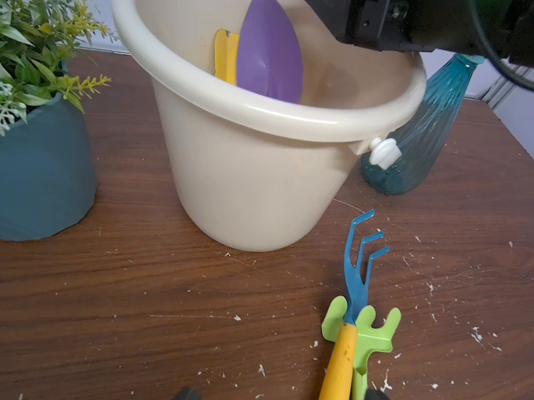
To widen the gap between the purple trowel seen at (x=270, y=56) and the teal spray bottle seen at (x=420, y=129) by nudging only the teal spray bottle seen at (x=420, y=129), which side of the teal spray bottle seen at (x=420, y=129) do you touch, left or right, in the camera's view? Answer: Left.
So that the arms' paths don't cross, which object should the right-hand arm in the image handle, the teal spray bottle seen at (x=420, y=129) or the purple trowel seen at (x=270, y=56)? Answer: The teal spray bottle.
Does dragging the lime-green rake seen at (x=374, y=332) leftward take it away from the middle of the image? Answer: No.
